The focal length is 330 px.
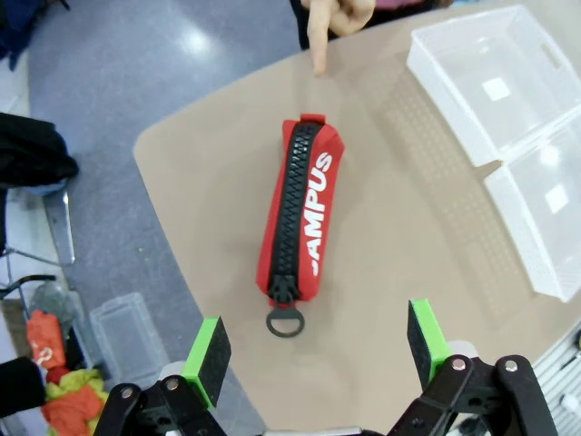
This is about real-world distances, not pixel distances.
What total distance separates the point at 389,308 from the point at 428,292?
0.058 meters

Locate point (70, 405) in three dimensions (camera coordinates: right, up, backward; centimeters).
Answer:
(-90.5, -74.3, -97.3)

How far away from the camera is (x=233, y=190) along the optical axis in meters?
0.429

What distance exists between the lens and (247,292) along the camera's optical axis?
0.411 meters

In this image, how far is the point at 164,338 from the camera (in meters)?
1.275

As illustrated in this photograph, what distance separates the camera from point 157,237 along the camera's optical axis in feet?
4.407

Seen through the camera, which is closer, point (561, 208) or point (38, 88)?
point (561, 208)

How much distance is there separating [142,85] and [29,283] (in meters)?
1.148

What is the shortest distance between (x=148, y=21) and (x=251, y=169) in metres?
1.755

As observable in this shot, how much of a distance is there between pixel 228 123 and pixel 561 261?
563 millimetres

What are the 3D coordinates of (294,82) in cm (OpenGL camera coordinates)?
(0.3, 20.5, -45.0)

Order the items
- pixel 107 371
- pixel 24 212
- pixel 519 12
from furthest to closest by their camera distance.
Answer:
pixel 24 212 → pixel 107 371 → pixel 519 12

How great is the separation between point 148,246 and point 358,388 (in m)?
1.191

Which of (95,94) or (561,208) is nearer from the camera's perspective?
(561,208)

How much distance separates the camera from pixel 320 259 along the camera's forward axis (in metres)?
0.389

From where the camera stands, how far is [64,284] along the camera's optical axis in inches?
51.53

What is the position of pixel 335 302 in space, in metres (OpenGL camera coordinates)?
(0.055, -0.101, -0.407)

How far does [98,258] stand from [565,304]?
1.640 meters

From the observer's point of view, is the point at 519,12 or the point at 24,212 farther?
the point at 24,212

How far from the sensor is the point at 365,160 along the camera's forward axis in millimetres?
432

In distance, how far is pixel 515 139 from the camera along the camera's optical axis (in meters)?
0.432

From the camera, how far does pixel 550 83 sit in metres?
0.430

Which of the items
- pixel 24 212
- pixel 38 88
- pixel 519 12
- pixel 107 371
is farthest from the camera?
pixel 38 88
